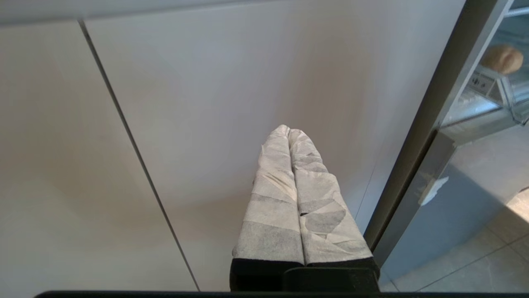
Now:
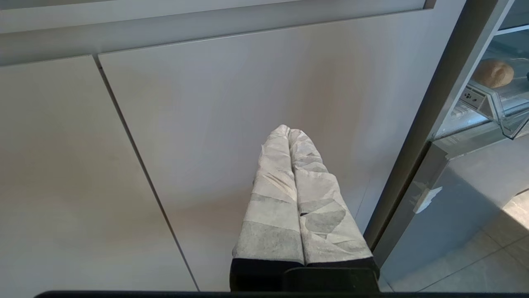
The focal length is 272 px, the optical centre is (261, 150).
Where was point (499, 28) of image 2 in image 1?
[510, 9]
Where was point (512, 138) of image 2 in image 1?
[523, 124]
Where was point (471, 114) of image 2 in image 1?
[479, 102]
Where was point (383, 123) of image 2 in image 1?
[388, 110]
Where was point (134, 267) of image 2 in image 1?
[129, 259]
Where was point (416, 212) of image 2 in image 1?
[421, 204]
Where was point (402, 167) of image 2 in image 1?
[406, 158]
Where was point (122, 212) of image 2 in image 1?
[115, 198]
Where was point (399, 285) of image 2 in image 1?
[402, 282]
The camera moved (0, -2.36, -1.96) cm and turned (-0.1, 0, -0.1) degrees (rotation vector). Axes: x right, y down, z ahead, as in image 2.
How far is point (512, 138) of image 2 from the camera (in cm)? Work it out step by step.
Same point in image 1: (523, 124)
Lens distortion: too large to triangulate
Depth by eye: about 57.8 cm
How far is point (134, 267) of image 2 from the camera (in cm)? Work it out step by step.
Same point in image 1: (129, 259)
Lens distortion: small
Without the rotation = (129, 259) rotated by (0.1, 0, 0.1) degrees = (129, 258)
Parallax in y = 258 - 267 = -9 px, too small to triangulate
Depth by eye: about 48.6 cm
